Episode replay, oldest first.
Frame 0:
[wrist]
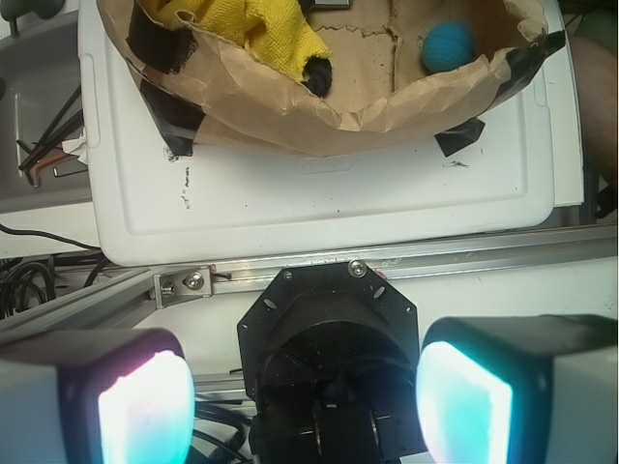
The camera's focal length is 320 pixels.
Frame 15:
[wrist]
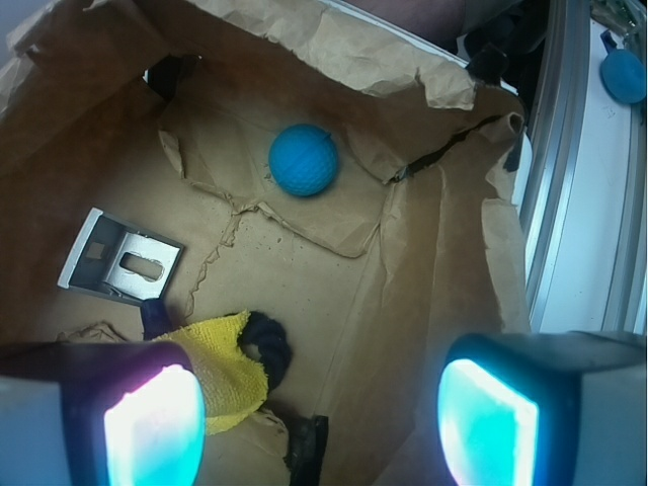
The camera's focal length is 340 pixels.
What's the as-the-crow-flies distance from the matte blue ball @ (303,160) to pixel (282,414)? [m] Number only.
0.149
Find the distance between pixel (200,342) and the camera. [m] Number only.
0.172
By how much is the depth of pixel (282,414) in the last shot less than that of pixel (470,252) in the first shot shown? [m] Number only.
0.059
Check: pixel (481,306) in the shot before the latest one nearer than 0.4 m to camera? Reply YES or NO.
YES
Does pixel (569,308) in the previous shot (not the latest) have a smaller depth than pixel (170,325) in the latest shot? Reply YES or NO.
NO
